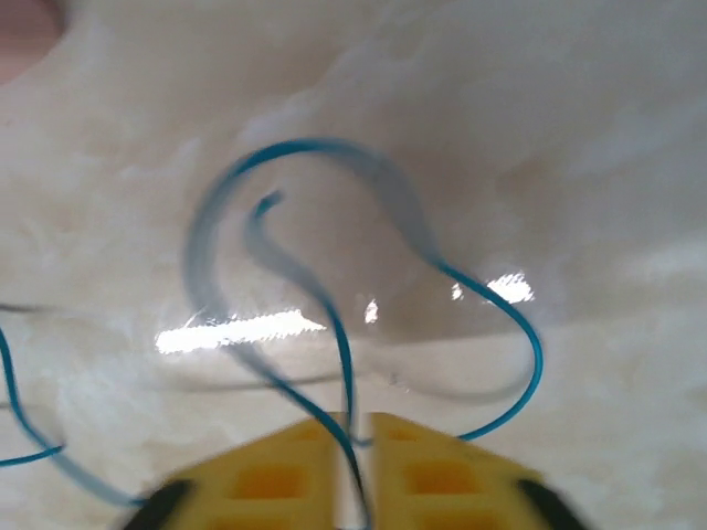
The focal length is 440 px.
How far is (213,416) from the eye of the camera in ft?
0.412

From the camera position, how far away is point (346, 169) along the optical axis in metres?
0.092

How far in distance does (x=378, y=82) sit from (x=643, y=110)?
0.169 ft

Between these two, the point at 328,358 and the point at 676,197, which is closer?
the point at 676,197

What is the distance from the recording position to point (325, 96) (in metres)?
0.086

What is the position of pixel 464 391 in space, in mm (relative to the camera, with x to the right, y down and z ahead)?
(29, 32, 115)

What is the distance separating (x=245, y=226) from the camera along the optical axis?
0.099 meters

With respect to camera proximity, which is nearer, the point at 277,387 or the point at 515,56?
the point at 515,56

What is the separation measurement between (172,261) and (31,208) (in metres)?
0.035

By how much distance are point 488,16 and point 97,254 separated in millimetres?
101

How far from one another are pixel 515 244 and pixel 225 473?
73 mm

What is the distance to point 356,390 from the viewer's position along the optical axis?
11.7 cm

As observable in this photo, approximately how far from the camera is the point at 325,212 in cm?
9.7

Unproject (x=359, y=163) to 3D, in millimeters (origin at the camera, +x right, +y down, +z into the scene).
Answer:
(1, -22, 91)

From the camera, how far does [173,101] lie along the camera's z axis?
89 millimetres

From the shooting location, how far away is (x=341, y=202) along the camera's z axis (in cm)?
9.5

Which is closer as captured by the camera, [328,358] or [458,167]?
[458,167]

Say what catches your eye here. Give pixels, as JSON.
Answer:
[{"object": "blue cable", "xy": [536, 351]}]
